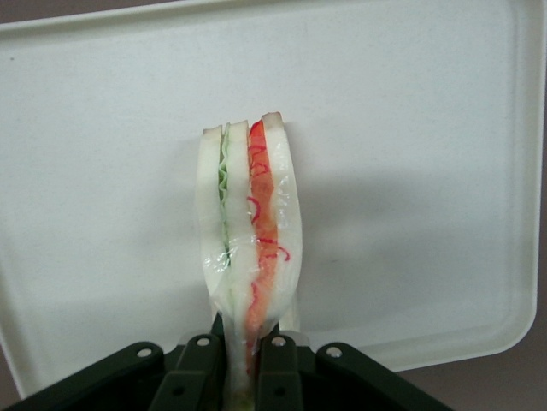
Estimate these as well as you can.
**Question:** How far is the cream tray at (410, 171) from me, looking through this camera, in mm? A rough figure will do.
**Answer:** Approximately 228 mm.

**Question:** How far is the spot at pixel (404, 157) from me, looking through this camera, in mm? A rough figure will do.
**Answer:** Approximately 225 mm.

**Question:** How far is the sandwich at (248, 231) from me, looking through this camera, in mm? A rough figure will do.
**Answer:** Approximately 147 mm.

